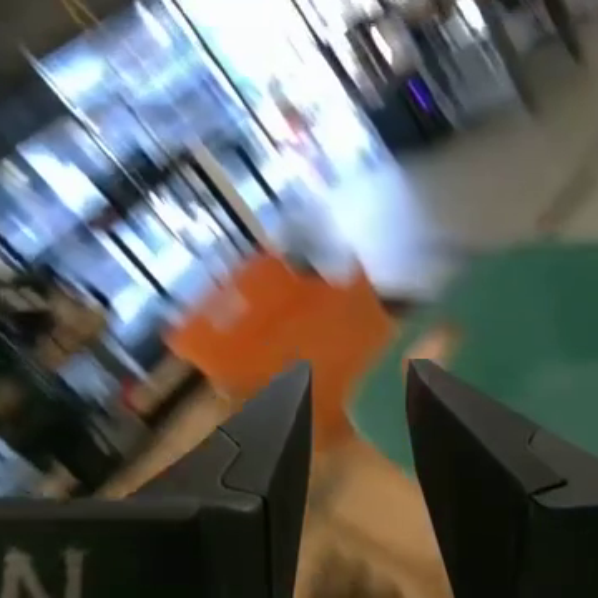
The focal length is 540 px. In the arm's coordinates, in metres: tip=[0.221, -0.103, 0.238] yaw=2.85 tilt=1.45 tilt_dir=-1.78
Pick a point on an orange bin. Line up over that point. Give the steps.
Orange bin: at (316, 333)
Going straight down, the gripper lands: below the image
Offset right in the image ~ -0.119 m
Offset up in the image ~ 0.323 m
Image right, in the arm's axes = (cos(yaw), sin(yaw)) = (cos(2.85), sin(2.85)) = (-0.958, 0.287)
Image up, in the arm's axes = (-sin(yaw), cos(yaw)) = (-0.287, -0.958)
Move = offset right * image right + offset up * image up = -0.119 * (-0.958, 0.287) + 0.323 * (-0.287, -0.958) = (0.021, -0.344) m
Target = tip + move = (0.221, -0.103) + (0.021, -0.344) = (0.242, -0.447) m
Length of the move = sqrt(0.021**2 + (-0.344)**2) = 0.345 m
Already lined up (within 0.02 m)? 0.345 >= 0.02, so no
